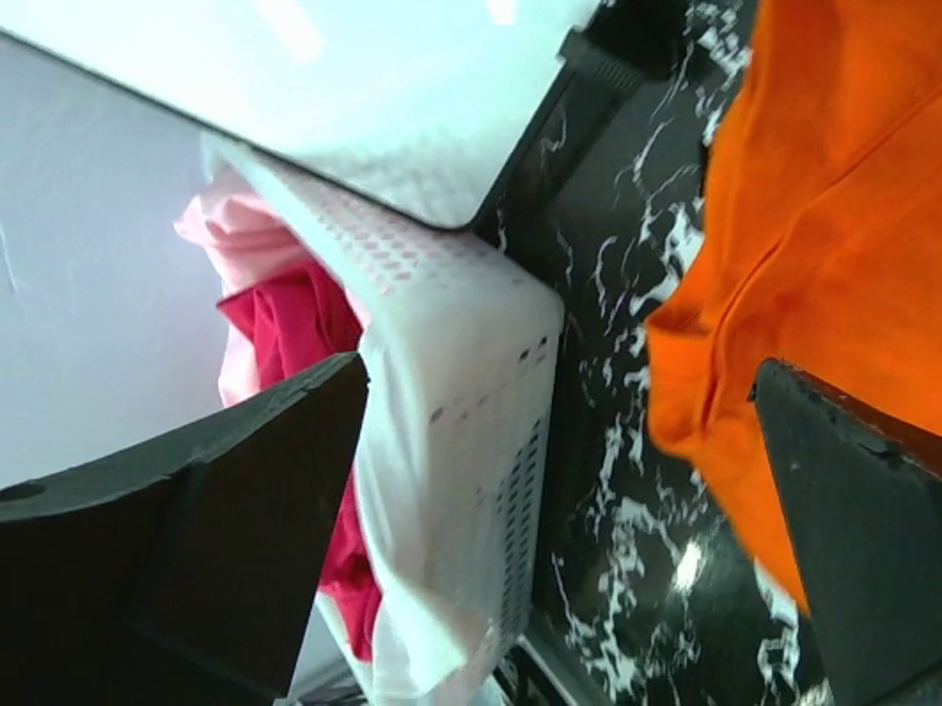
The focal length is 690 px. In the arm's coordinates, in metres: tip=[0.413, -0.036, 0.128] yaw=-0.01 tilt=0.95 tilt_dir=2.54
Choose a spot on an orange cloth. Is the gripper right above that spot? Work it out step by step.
Orange cloth: pixel (918, 210)
Going straight down, the gripper lands at: (789, 280)
Error right in the image ~ 0.024 m
Error up in the image ~ 0.023 m
Image right, in the arm's axes = (cos(yaw), sin(yaw)) = (cos(-0.01), sin(-0.01)) = (1.000, -0.010)
Image up, in the arm's axes = (-sin(yaw), cos(yaw)) = (0.010, 1.000)
Move = error right * image right + error up * image up = 0.024 * (1.000, -0.010) + 0.023 * (0.010, 1.000) = (0.024, 0.023) m
Target = tip + move = (0.413, -0.036) + (0.024, 0.023) = (0.437, -0.013) m
Distance to move = sqrt(0.024**2 + 0.023**2) = 0.033 m
Lined up (within 0.02 m)? 0.033 >= 0.02, so no
